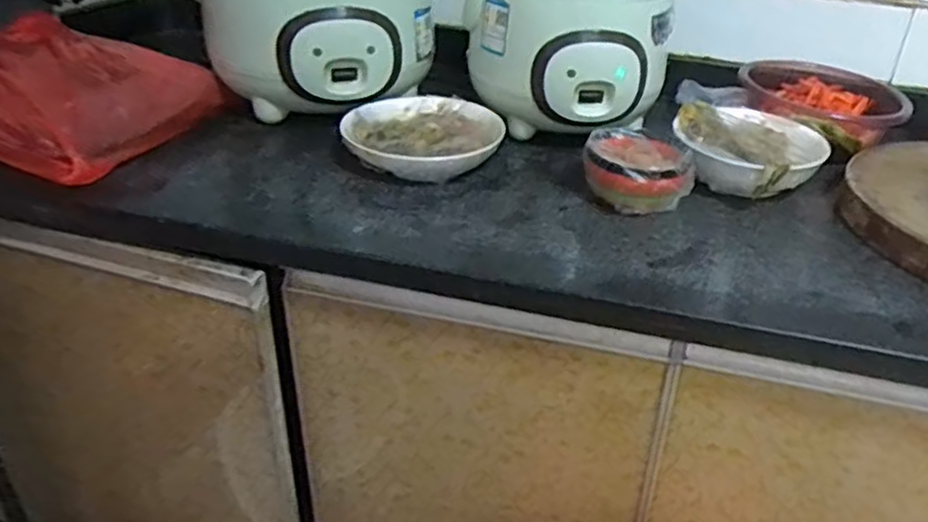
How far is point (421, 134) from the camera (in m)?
0.80
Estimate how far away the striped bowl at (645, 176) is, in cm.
75.6
